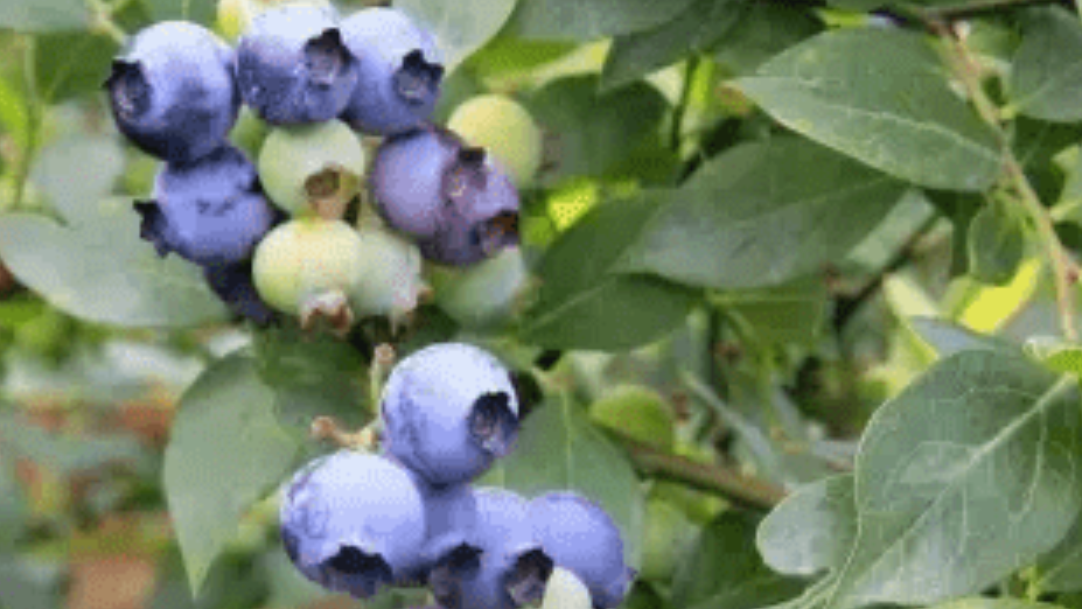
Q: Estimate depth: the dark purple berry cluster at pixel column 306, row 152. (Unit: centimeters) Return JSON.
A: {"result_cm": 37.7}
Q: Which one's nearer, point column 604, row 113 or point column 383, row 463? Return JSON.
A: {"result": "point column 383, row 463"}
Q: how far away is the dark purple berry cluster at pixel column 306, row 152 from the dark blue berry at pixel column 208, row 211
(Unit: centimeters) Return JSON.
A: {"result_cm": 1.3}
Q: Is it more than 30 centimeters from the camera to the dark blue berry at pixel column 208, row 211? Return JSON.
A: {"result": true}
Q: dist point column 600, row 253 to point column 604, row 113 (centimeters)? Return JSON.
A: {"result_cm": 3.3}
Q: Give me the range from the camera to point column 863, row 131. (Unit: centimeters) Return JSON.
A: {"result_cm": 40.7}
